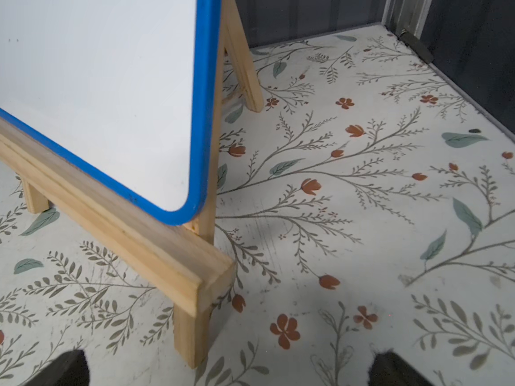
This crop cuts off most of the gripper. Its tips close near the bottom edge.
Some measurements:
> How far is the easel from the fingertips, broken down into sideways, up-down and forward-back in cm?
2.1 centimeters left / 2.1 centimeters up / 2.6 centimeters forward
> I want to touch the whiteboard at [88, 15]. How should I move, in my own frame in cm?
5.4 centimeters left / 9.4 centimeters up / 6.5 centimeters forward
